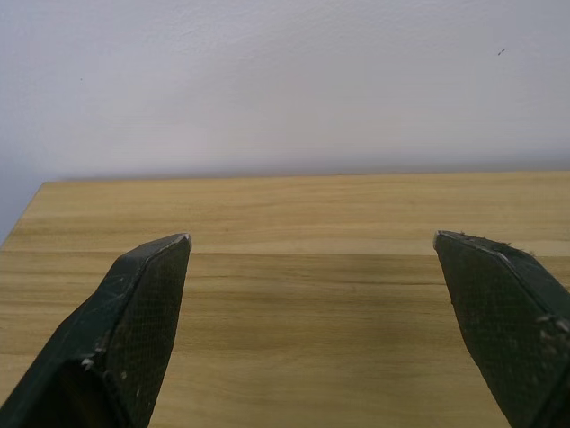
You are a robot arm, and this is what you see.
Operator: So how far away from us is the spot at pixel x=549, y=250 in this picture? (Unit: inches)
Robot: ~6.4 in
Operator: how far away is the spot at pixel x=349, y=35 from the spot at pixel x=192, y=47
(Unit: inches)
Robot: ~2.8 in
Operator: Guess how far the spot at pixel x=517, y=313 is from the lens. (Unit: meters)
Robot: ~0.067 m
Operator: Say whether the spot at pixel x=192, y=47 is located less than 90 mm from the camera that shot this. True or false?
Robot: false
